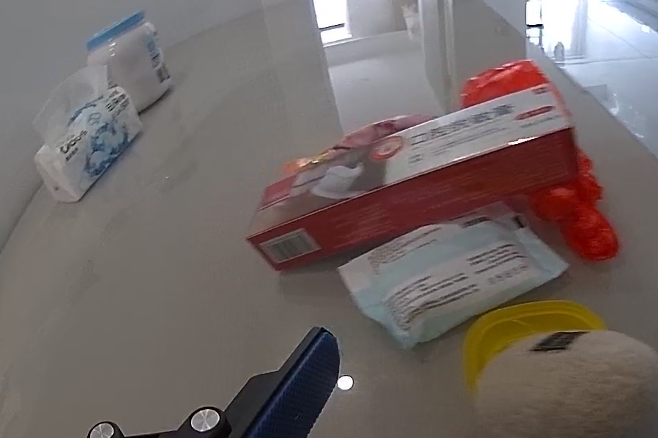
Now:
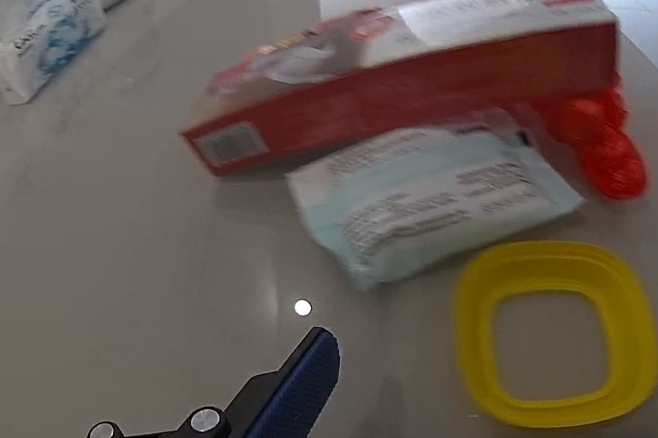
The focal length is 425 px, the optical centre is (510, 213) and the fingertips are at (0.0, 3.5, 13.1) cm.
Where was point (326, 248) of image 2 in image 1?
[375, 320]
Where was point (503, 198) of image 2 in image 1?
[503, 272]
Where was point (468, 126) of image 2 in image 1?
[473, 218]
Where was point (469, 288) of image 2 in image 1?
[475, 343]
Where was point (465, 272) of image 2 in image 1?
[471, 332]
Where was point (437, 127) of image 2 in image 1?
[449, 222]
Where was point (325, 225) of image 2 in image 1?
[372, 304]
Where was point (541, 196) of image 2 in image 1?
[533, 266]
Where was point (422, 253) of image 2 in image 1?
[446, 319]
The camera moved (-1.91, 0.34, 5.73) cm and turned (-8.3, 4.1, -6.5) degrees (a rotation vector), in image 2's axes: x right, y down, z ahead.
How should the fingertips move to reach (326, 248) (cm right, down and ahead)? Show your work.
In image 1: (375, 320)
Lens distortion: too large to triangulate
Depth by eye: about 15.7 cm
Right of the camera: about -7.3 cm
Down from the camera: about 1.4 cm
Offset = (right, down, depth) - fingertips = (-7.3, 1.4, 15.7) - (0.0, 3.5, 13.1) = (-7.3, -2.1, 2.6) cm
If I closed now, would that point be between the fingertips? no
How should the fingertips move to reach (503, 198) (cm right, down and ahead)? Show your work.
In image 1: (503, 272)
Lens distortion: small
With the camera's turn undone = (503, 272) rotated by (8.3, -4.1, 6.5) degrees = (470, 207)
Parallax in x = 470 - 503 = -33 px
Pixels from centre = 470 - 510 = -40 px
Depth = (focal length * move right - pixels from centre * move ahead) / parallax = (425 * (-1.91) - (-40) * 5.73) / (-33) = (-811.75 - (-229.2)) / (-33) = -582.55 / (-33) = 17.7 cm
Right of the camera = (x - centre x) * depth / focal length = (503 - 510) * 17.7 / 425 = -0.3 cm
Down from the camera = (y - centre y) * depth / focal length = (198 - 213) * 17.7 / 425 = -0.6 cm
Offset = (right, down, depth) - fingertips = (-0.3, -0.6, 17.7) - (0.0, 3.5, 13.1) = (-0.3, -4.1, 4.6) cm
If I closed now, would that point be between the fingertips? no
